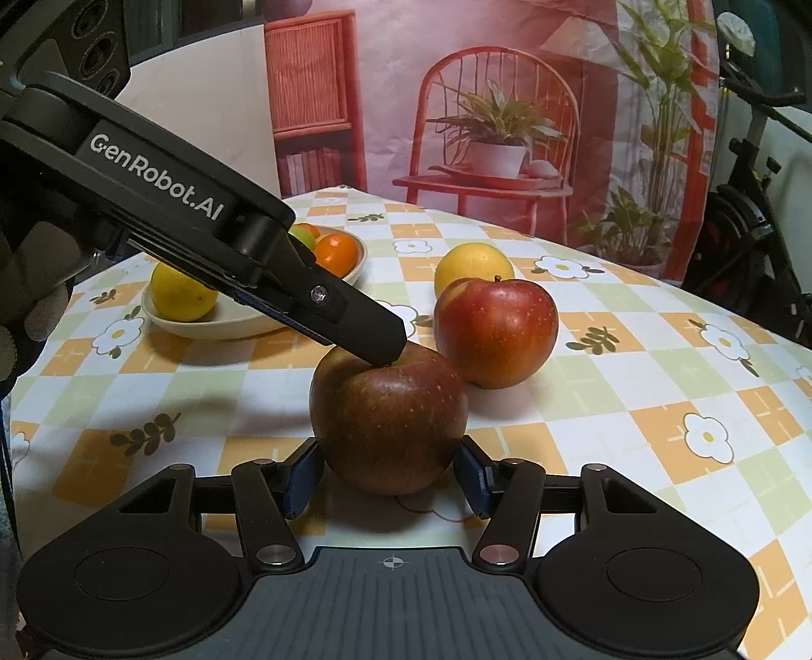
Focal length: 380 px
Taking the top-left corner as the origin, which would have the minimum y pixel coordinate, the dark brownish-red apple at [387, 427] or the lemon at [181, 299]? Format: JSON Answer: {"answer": "the lemon"}
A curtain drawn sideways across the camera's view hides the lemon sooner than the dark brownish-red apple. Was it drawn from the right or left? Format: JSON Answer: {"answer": "left"}
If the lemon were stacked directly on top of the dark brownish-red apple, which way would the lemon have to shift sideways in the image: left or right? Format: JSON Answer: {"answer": "right"}
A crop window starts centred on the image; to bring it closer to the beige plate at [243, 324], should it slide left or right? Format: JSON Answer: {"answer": "left"}
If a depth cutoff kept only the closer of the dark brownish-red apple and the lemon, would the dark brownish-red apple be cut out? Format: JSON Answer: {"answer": "no"}
